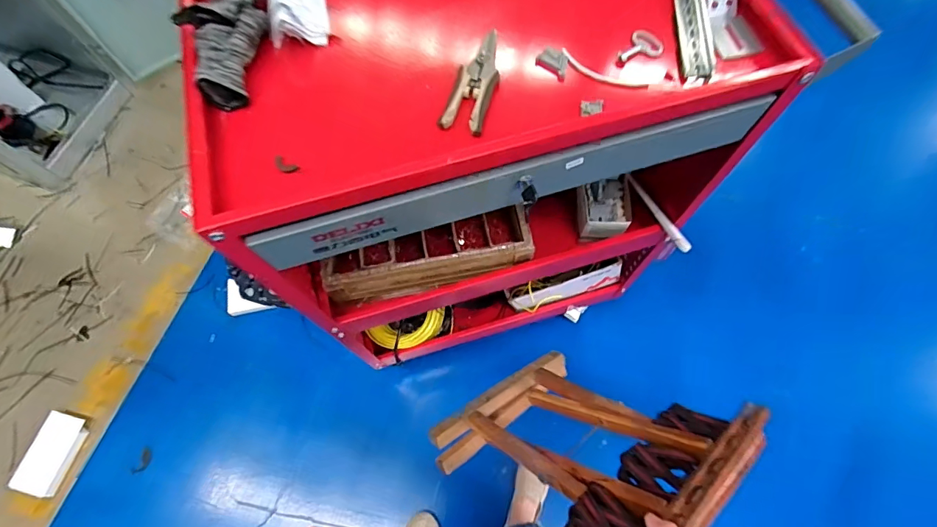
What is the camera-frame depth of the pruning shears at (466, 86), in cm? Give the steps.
Opposite edges: (495, 31), (440, 128)
Real size parallel to the image plane ~ 13.7 cm
Size in pixels = sqrt((495 - 440)**2 + (128 - 31)**2) = 112 px
Focal length ~ 450 px
Distance = focal length * real size / size in pixels = 450 * 13.7 / 112 = 55.0 cm
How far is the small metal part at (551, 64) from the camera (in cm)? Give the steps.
Opposite edges: (536, 56), (565, 76)
Real size parallel to the image plane ~ 4.4 cm
Size in pixels = sqrt((565 - 536)**2 + (76 - 56)**2) = 35 px
Distance = focal length * real size / size in pixels = 450 * 4.4 / 35 = 56.6 cm
